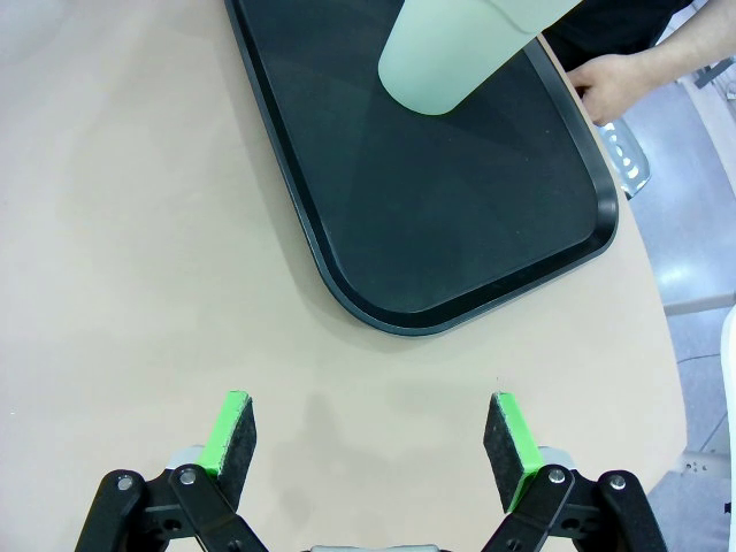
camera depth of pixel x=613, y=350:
29.4 cm.
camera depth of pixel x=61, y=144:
20.4 cm.
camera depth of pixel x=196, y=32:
24.1 cm.
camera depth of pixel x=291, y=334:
23.1 cm.
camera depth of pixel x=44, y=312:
18.9 cm.
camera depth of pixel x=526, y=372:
26.8 cm.
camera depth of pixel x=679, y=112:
175.6 cm.
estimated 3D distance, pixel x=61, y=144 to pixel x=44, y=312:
10.8 cm.
